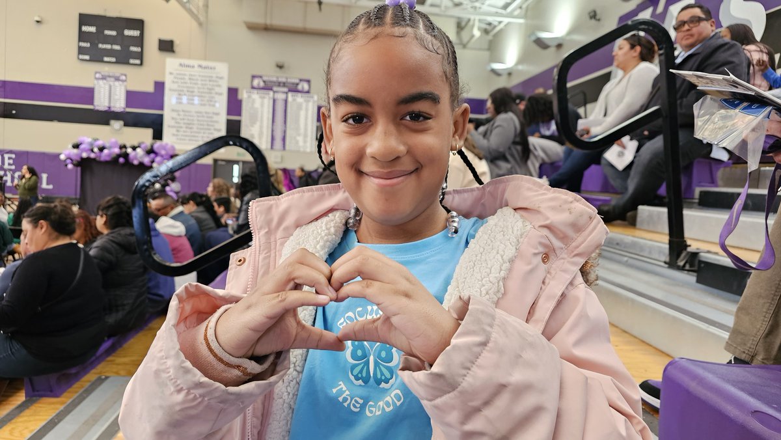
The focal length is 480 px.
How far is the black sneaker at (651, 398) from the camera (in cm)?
145.7
